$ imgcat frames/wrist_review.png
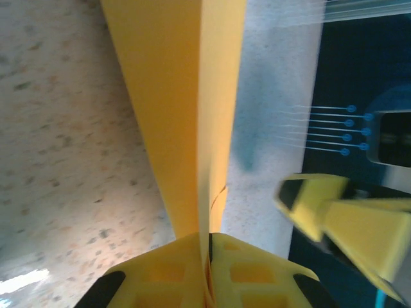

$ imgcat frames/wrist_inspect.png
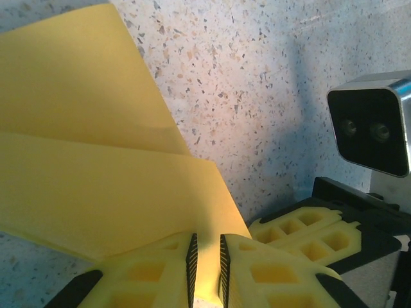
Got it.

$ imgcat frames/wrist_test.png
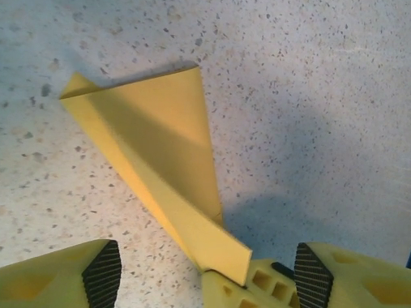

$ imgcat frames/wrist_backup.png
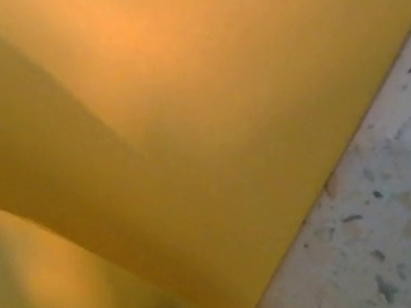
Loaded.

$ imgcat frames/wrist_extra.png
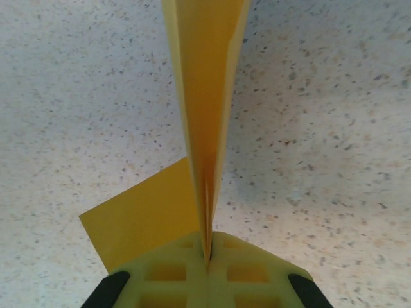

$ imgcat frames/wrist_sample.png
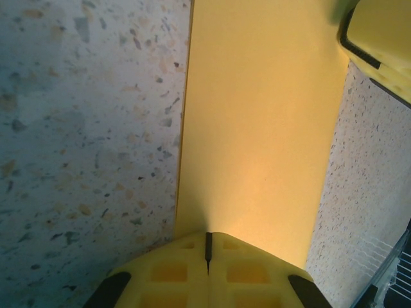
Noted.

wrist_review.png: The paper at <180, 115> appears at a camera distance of 11.1 centimetres.
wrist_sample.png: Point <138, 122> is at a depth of 6.3 centimetres.
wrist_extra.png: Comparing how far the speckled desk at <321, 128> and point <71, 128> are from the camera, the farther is point <71, 128>.
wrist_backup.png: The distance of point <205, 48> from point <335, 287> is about 3.9 centimetres.
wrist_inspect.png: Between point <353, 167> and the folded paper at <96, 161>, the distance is 24.0 centimetres.
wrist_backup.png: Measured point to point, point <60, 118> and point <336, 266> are 5.1 centimetres apart.
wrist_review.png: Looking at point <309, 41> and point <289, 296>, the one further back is point <309, 41>.
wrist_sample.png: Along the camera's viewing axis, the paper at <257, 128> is 9.4 centimetres out.
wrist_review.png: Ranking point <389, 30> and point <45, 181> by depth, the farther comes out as point <389, 30>.
